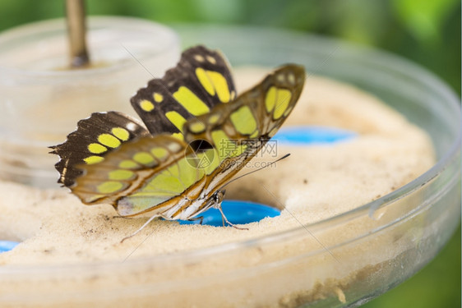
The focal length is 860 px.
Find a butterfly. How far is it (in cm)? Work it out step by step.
Location: (176, 140)
Edge pixels: (67, 186), (304, 78)
Size in pixels = √((304 - 67)² + (186 - 78)²) = 260 px
Physical size ≈ 6.7 cm
Distance from the camera = focal length × physical size / size in pixels = 860 × 6.7 / 260 = 22.2 cm
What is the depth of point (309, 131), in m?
0.308
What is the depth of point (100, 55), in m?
0.301
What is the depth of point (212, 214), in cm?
24.2
